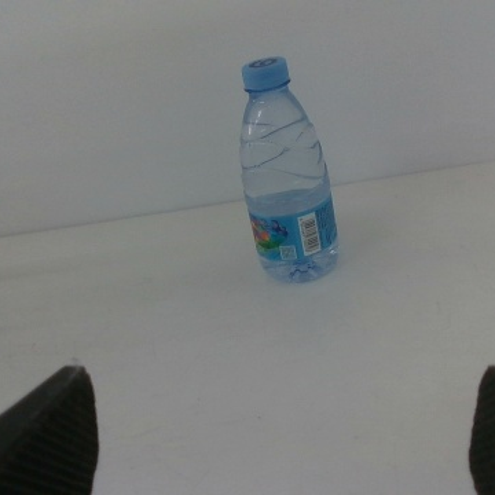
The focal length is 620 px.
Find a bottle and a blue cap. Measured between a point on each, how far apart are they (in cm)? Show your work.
Bottle: at (286, 184), depth ≈ 45.3 cm
Blue cap: at (266, 73), depth ≈ 42.7 cm
Difference across the image ≈ 7.5 cm
Depth difference = 45.3 - 42.7 = 2.6 cm
Total distance = sqrt(difference across the image^2 + depth difference^2) = sqrt(7.5^2 + 2.6^2) = 7.9 cm
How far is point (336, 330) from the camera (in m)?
0.425
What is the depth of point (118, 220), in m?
0.671
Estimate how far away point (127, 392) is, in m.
0.408
